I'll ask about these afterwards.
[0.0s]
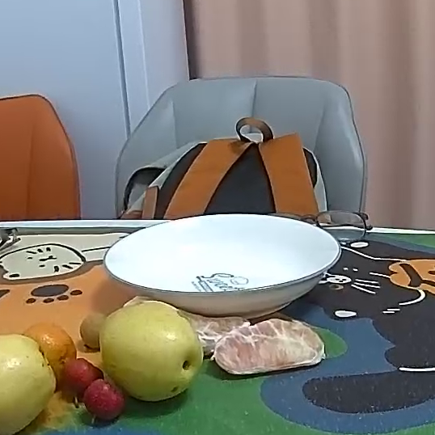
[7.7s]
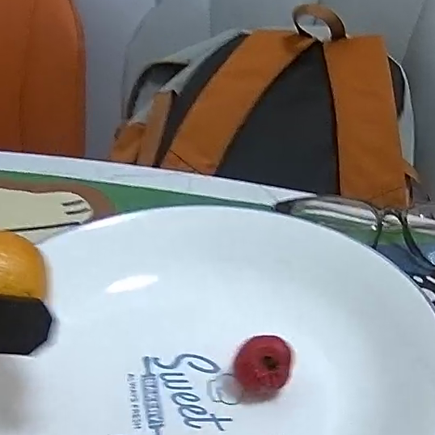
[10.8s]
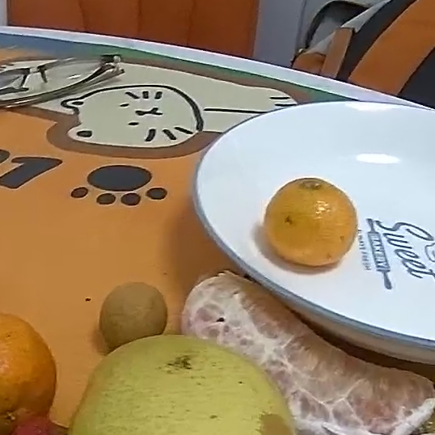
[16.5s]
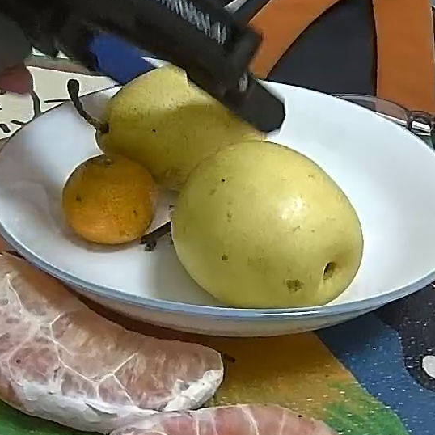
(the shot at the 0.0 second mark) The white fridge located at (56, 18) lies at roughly 126.1 cm from the camera.
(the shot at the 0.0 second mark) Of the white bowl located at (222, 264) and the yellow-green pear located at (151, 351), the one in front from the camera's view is the yellow-green pear.
